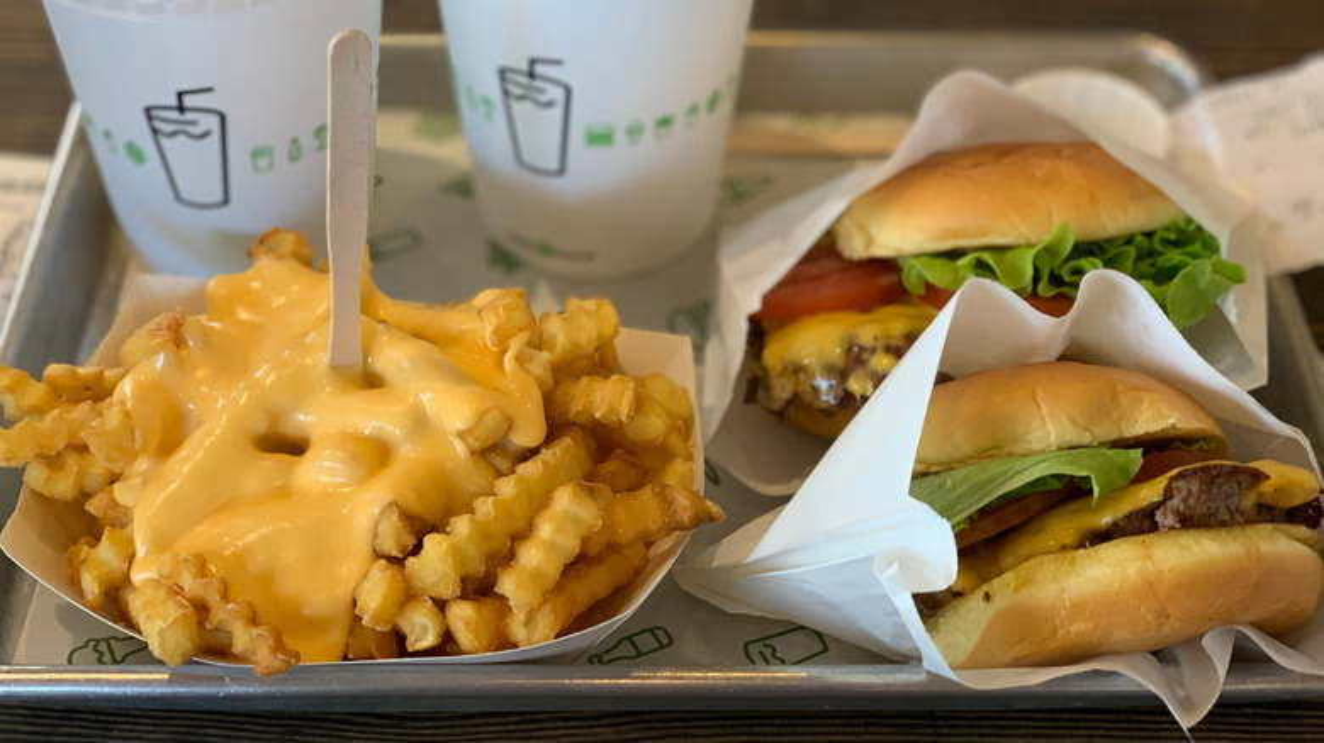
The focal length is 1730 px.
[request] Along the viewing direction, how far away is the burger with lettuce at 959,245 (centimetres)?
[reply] Estimated at 45.8 centimetres.
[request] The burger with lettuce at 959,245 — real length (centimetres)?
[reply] Somewhere around 11.8 centimetres.
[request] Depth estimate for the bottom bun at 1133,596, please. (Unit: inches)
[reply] Close to 15.3 inches.
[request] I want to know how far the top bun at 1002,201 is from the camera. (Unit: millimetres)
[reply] Roughly 463 millimetres.
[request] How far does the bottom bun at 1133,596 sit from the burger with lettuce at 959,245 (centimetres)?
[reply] The distance is about 11.3 centimetres.
